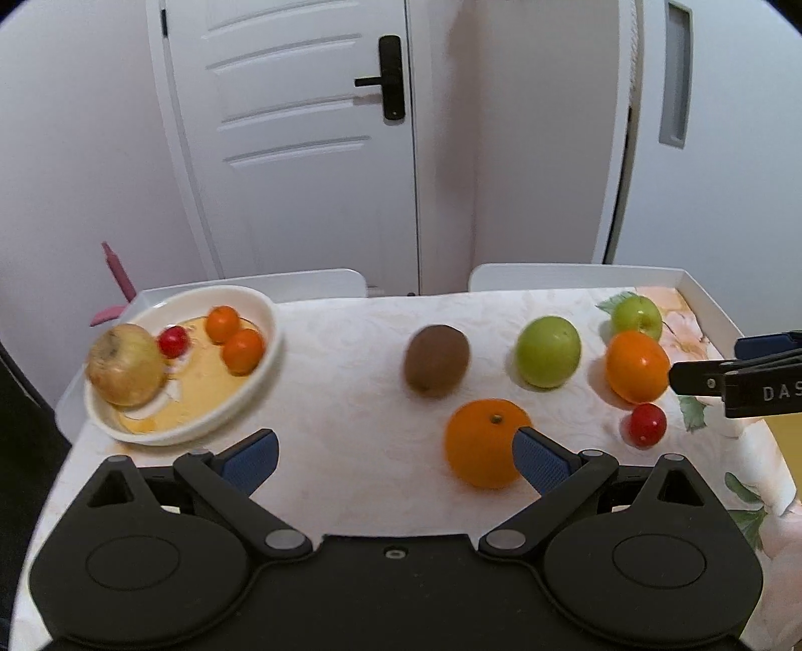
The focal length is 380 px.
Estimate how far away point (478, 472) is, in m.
0.20
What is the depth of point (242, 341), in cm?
28.7
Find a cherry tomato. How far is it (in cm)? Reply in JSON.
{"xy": [647, 421], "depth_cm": 21.9}
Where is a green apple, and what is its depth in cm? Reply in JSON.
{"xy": [550, 344], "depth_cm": 25.6}
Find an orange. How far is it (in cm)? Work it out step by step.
Location: (480, 430)
Opposite edges: (474, 486), (495, 398)
Apparent size = √((495 − 474)² + (486 − 398)²) = 90 px
True size ≈ 5.4 cm
Distance = focal length × true size / apparent size = 380 × 5.4 / 90 = 22.8 cm
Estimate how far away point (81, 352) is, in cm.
66.4
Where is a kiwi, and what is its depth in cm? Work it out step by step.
Location: (438, 353)
Opposite edges: (406, 351), (466, 371)
Apparent size = √((466 − 406)² + (371 − 351)²) = 63 px
True size ≈ 4.7 cm
Distance = focal length × true size / apparent size = 380 × 4.7 / 63 = 28.3 cm
